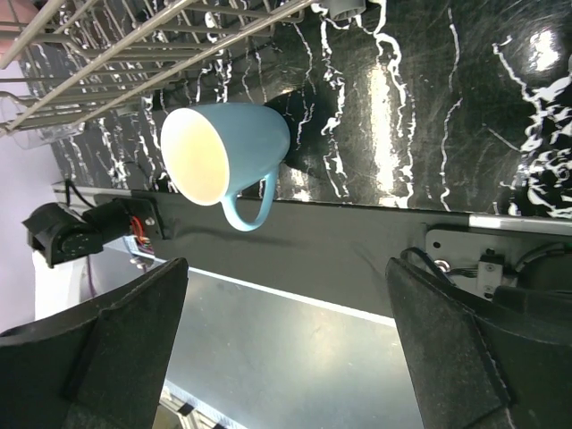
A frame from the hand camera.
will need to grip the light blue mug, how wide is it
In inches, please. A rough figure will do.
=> The light blue mug: about 4 inches.
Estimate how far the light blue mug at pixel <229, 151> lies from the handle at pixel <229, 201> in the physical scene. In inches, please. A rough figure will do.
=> Somewhere around 2 inches.
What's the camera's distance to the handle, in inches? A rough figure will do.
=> That's 12 inches.
